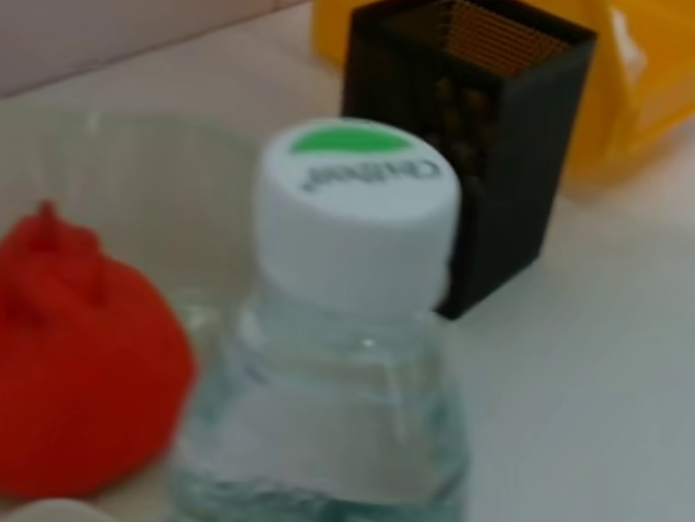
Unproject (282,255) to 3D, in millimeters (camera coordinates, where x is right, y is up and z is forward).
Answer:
(-10, 1, 161)

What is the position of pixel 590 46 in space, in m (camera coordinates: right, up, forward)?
(0.094, 0.083, 0.397)

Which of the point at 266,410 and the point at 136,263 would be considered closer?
the point at 266,410

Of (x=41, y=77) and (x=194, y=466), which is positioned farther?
(x=41, y=77)

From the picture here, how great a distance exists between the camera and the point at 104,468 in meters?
0.320

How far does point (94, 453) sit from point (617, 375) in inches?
8.03

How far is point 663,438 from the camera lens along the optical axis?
14.93 inches

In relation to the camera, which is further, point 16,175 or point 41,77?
point 41,77

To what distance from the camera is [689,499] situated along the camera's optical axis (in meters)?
0.355

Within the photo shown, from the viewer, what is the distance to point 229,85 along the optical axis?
22.30 inches

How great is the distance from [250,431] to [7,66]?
39.6 cm

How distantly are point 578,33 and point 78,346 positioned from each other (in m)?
0.226

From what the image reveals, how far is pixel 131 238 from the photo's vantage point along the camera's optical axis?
16.42 inches

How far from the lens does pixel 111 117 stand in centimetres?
40.9

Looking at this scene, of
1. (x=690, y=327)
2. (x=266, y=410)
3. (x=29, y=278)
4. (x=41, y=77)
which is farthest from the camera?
(x=41, y=77)

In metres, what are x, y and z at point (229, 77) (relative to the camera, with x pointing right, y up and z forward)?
(-0.064, 0.101, 0.574)

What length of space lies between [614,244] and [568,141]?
0.078 m

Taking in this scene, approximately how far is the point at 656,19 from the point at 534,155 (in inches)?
8.50

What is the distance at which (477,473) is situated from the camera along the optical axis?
35.4 cm

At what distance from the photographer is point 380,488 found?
0.183 m

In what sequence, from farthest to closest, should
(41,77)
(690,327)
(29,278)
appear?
(41,77), (690,327), (29,278)

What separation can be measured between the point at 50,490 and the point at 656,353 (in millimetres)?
241

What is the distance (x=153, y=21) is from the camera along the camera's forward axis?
1.909 ft
